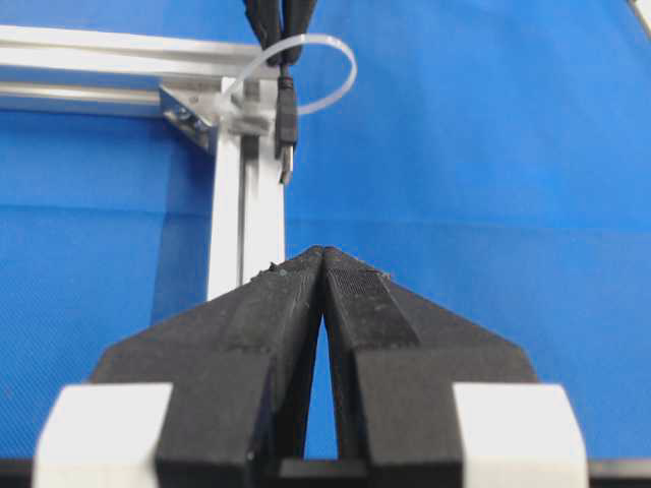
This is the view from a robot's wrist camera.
Camera-to-spot at column 255, row 124 range, in millimeters?
Answer:
About 295 millimeters.
How far does the spot at column 607, row 279 lie from the point of view of this shot, in millimeters?
Answer:
About 306 millimeters.
At what distance from the camera does the spot at column 633, row 443 appear, in millimeters?
Answer:
About 252 millimeters.
depth of the spot at column 624, row 195
I need it in millimeters.
Answer:
About 346 millimeters.
Does the spot at column 109, row 25 fall at a range of less than 200 millimeters from the camera?
Answer:
Nope.
If you stretched a string from the spot at column 433, row 389 straight to the spot at column 607, row 279, how long would it be, in millimeters?
Answer:
About 269 millimeters.
What's the camera depth reading for the spot at column 433, row 389, in millimeters?
Answer:
About 68 millimeters.
